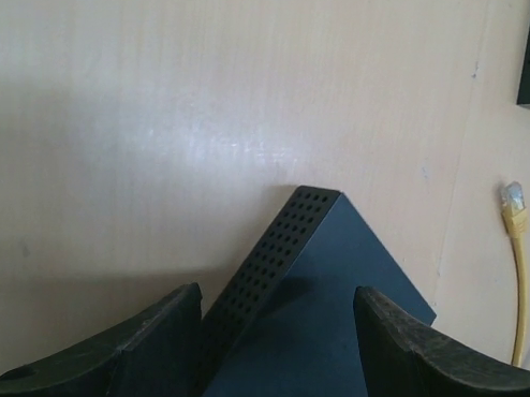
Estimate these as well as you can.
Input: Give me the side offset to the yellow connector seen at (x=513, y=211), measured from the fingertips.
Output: Roughly 15.6 cm right for the yellow connector seen at (x=513, y=211).
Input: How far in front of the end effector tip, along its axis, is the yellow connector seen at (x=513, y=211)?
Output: Around 11.6 cm forward.
